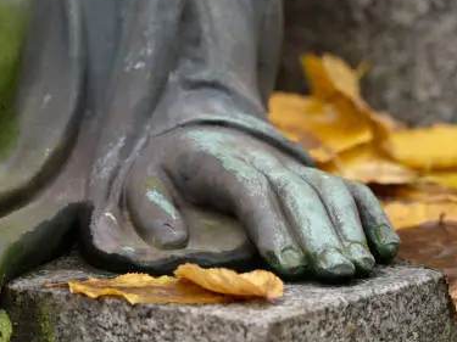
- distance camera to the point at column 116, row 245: 78.5 cm.
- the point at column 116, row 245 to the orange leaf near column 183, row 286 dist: 5.4 cm.
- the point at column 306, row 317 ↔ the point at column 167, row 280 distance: 7.3 cm.
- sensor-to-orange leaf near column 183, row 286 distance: 74.6 cm.
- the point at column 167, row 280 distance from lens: 75.6 cm.
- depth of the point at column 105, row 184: 81.5 cm.
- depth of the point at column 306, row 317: 71.6 cm.
